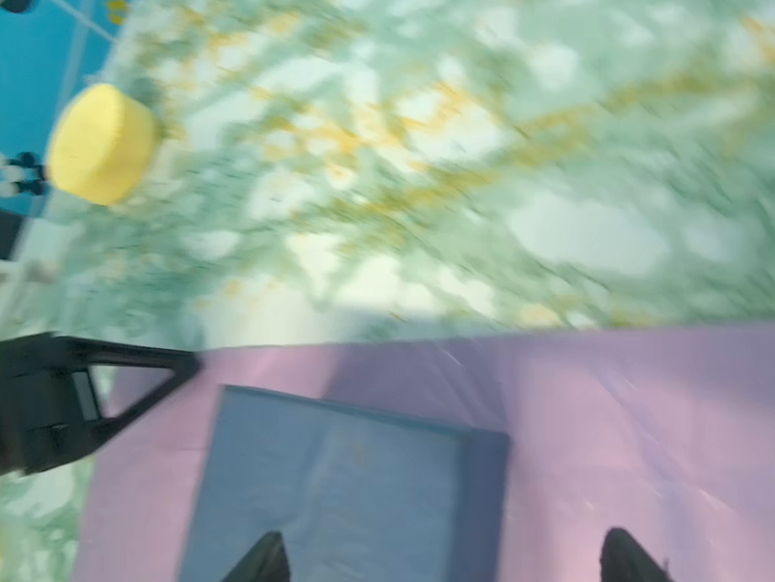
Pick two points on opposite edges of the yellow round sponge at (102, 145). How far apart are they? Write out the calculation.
Real span ~ 9.5 cm
Opposite edges: (77, 196), (127, 96)
Span in pixels = sqrt((127 - 77)**2 + (196 - 96)**2) = 112 px
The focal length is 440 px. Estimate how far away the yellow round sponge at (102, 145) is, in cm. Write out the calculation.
Depth = focal length * real span / span in pixels = 440 * 9.5 / 112 = 37.3 cm
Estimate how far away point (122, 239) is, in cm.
40.5
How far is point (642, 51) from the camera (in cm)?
25.5
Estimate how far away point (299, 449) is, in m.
0.191
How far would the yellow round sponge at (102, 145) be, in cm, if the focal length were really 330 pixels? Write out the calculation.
Depth = focal length * real span / span in pixels = 330 * 9.5 / 112 = 28.0 cm
